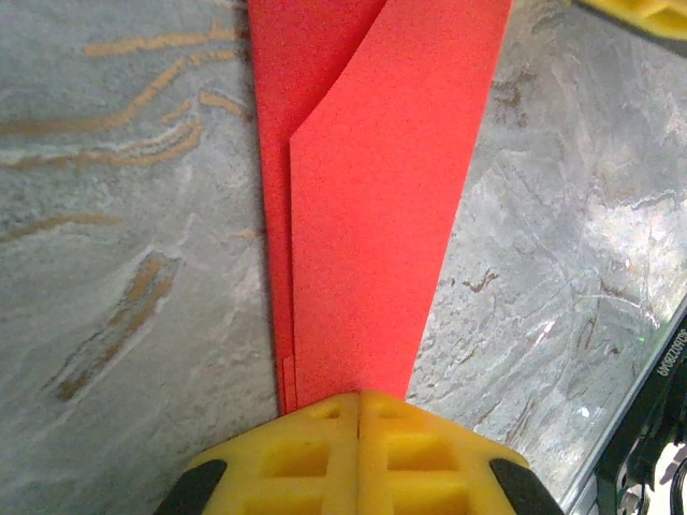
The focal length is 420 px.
the spot at pixel [476, 382] z distance from camera (inches): 5.0
depth reading for the spot at pixel [523, 416] (inches): 6.0
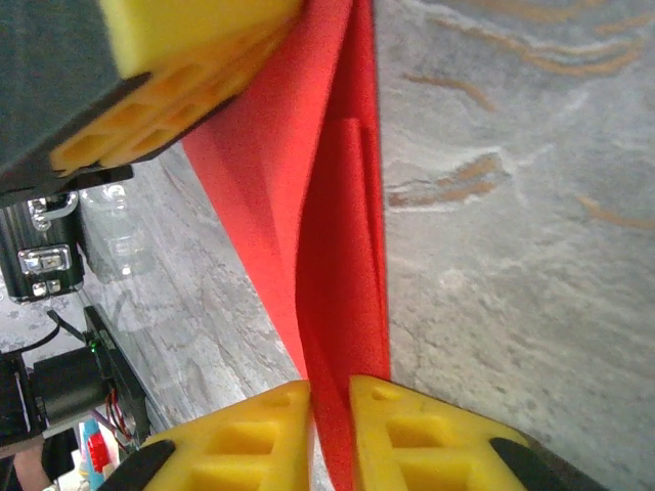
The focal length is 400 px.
the spot at pixel [285, 102] z distance from camera (inches): 3.6
depth reading for the spot at pixel [176, 320] (inches): 8.3
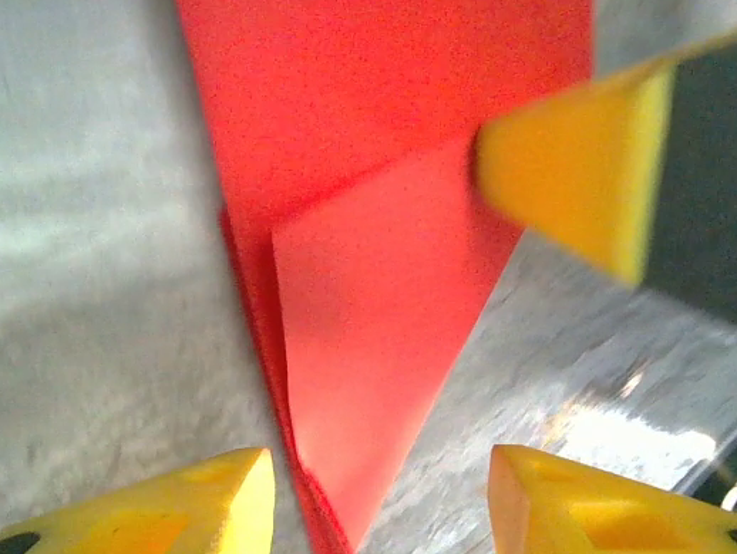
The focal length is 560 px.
the spot at pixel [26, 143] z distance from camera (inches): 2.8
depth reading for the spot at pixel [19, 245] (inches): 3.0
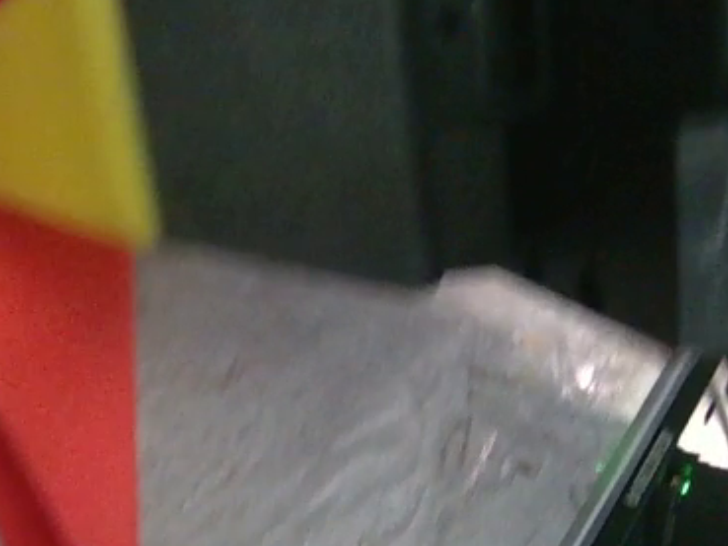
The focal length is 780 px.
the spot at pixel [490, 359] z distance from camera (inches): 9.1
depth reading for the spot at pixel [547, 209] (inches): 4.0
